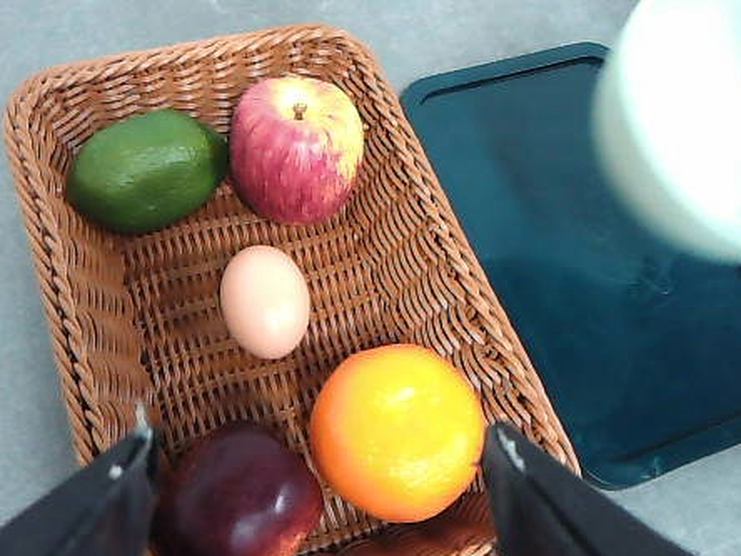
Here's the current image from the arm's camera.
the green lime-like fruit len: 8.1cm
